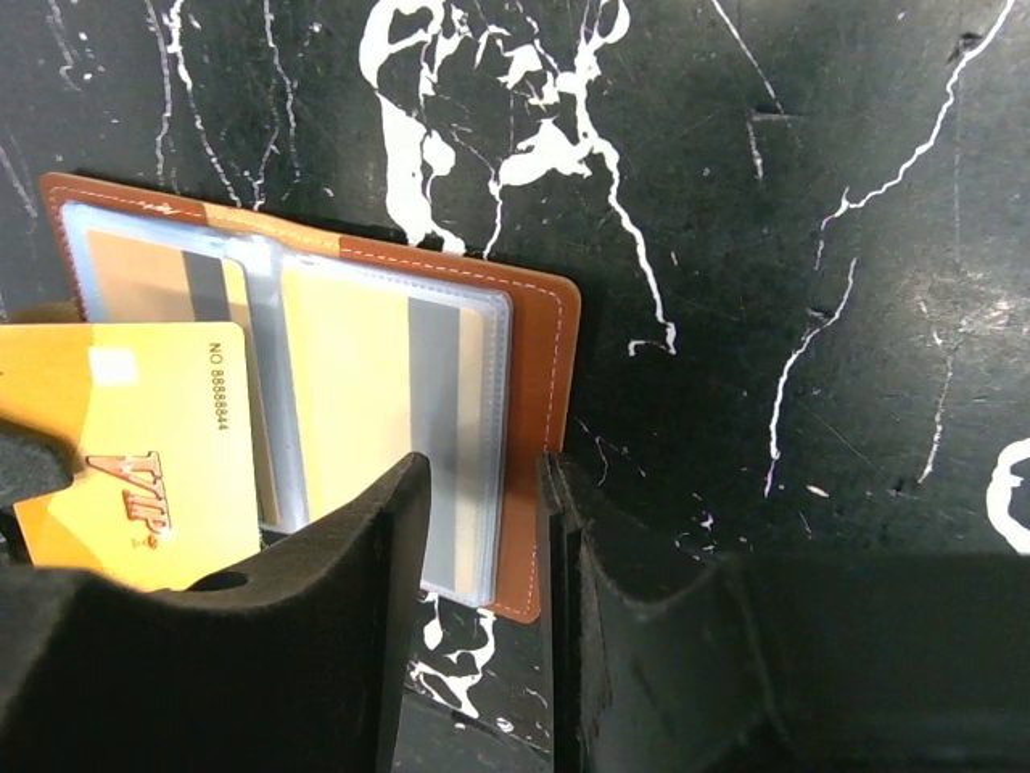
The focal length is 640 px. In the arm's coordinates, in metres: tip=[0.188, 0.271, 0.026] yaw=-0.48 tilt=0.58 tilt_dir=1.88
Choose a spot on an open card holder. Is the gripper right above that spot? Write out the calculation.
Open card holder: pixel (546, 372)
Spot straight below the gripper: (488, 456)
Gap right in the image ≈ 0.013 m
Gap up in the image ≈ 0.023 m
Image right, in the arm's axes = (cos(yaw), sin(yaw)) = (cos(-0.48), sin(-0.48)) = (0.887, -0.462)
Image up, in the arm's axes = (-sin(yaw), cos(yaw)) = (0.462, 0.887)
Move = gap right * image right + gap up * image up = 0.013 * (0.887, -0.462) + 0.023 * (0.462, 0.887) = (0.022, 0.014) m
New position = tip + move = (0.188, 0.271) + (0.022, 0.014) = (0.210, 0.285) m
Distance to move = sqrt(0.022^2 + 0.014^2) = 0.026 m
Lined up (within 0.02 m)? 0.026 >= 0.02, so no
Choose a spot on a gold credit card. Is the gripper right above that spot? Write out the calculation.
Gold credit card: pixel (153, 435)
Spot straight below the gripper: (488, 456)
Gap right in the image ≈ -0.077 m
Gap up in the image ≈ 0.003 m
Image right, in the arm's axes = (cos(yaw), sin(yaw)) = (cos(-0.48), sin(-0.48)) = (0.887, -0.462)
Image up, in the arm's axes = (-sin(yaw), cos(yaw)) = (0.462, 0.887)
Move = gap right * image right + gap up * image up = -0.077 * (0.887, -0.462) + 0.003 * (0.462, 0.887) = (-0.067, 0.038) m
New position = tip + move = (0.188, 0.271) + (-0.067, 0.038) = (0.121, 0.309) m
Distance to move = sqrt((-0.067)^2 + 0.038^2) = 0.077 m
Lined up (within 0.02 m)? 0.077 >= 0.02, so no
